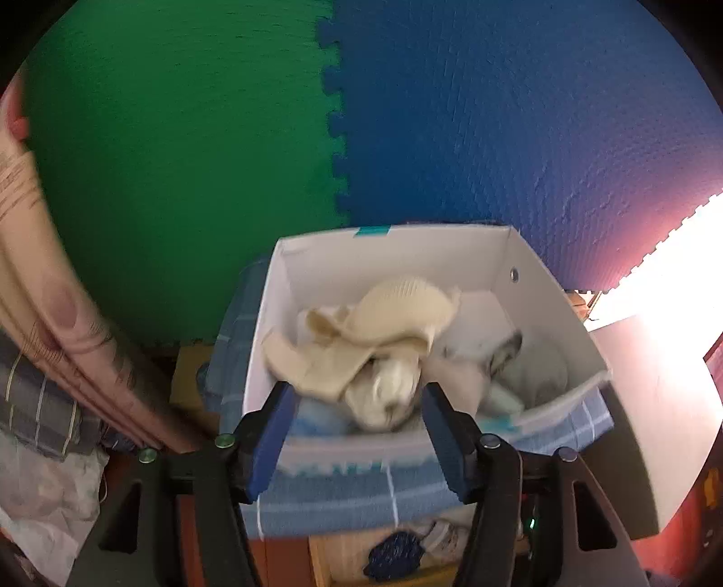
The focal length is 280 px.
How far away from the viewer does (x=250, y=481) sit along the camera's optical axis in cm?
6.2

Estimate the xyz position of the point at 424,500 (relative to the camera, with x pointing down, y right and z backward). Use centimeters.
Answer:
(17.2, 6.1, -20.3)

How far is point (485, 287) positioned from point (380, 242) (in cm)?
17.6

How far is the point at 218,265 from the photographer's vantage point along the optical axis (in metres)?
0.492

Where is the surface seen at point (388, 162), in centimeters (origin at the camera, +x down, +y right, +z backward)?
(-22.7, 4.9, -38.3)

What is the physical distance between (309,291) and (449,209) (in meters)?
0.299

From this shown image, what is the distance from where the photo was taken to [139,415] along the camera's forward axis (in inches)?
14.37

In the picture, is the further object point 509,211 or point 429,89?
point 509,211

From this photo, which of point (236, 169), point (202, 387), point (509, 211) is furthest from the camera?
point (202, 387)

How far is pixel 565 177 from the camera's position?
370 mm

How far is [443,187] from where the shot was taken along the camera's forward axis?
42.2 cm

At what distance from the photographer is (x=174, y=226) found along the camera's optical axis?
0.413m

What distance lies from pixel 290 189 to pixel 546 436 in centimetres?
48.8

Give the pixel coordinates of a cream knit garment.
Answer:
(397,316)

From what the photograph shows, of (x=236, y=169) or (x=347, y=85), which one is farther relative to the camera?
(x=236, y=169)

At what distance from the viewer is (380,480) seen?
0.218 metres

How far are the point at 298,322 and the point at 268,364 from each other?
145 millimetres

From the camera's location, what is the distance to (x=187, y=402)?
0.528 metres
